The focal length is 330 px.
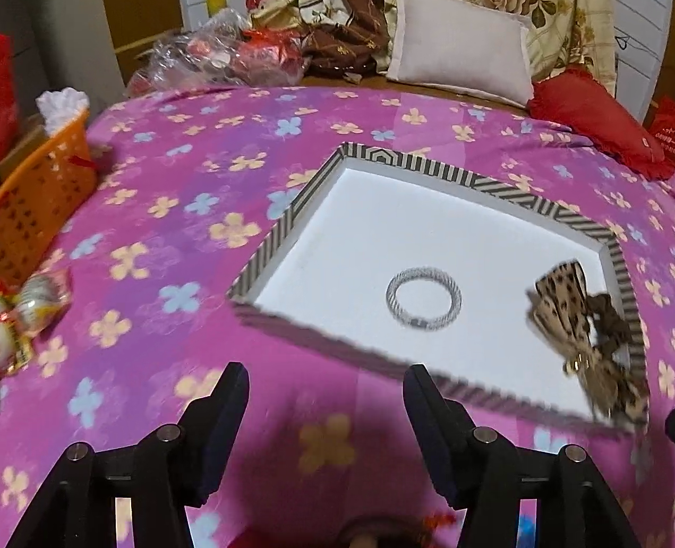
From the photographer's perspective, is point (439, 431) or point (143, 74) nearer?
point (439, 431)

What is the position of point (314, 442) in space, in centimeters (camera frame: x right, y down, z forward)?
(-1.4, 10.4, 18.4)

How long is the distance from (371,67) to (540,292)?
2.400ft

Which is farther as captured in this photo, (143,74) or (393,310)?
(143,74)

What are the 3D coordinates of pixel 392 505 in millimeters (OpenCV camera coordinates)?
(34, 136, 157)

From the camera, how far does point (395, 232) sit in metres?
0.299

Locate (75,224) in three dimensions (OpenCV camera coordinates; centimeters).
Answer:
(-34.4, -7.2, 32.8)

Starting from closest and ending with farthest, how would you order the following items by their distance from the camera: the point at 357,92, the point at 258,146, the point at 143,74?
the point at 258,146
the point at 357,92
the point at 143,74

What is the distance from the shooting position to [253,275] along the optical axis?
235mm

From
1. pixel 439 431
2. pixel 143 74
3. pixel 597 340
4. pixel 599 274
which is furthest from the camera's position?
pixel 143 74

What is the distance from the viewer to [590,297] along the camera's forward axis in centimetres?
22.4

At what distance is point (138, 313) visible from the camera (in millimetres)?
243

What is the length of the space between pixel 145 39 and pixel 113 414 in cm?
127.9

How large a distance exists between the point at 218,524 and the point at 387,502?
0.104 meters

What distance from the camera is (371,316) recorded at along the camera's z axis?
241mm

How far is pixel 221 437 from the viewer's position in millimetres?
79

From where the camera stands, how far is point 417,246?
0.947 feet

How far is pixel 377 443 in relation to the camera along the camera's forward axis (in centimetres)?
18.3

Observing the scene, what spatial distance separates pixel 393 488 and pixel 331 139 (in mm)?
410

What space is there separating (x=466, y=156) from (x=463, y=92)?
468 mm

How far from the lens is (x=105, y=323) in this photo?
23.5cm

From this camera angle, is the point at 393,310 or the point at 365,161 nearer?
the point at 393,310

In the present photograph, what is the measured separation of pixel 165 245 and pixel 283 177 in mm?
156
